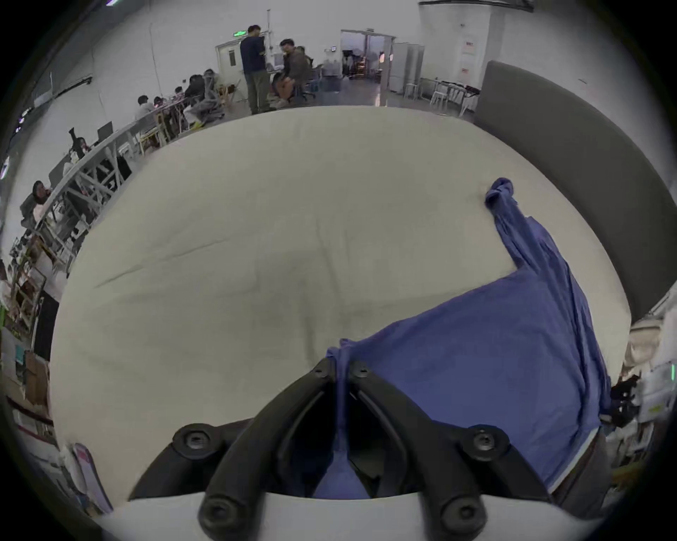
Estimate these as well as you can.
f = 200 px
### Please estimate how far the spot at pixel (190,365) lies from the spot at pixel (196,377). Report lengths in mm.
16mm.

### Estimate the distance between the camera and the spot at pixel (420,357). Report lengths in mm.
170mm.

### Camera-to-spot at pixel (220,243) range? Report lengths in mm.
272mm.

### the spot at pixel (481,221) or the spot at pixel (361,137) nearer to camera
The spot at pixel (481,221).

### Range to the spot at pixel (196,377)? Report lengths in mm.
166mm.

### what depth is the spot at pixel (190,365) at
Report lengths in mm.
172mm.

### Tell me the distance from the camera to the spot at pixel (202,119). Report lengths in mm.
2584mm.

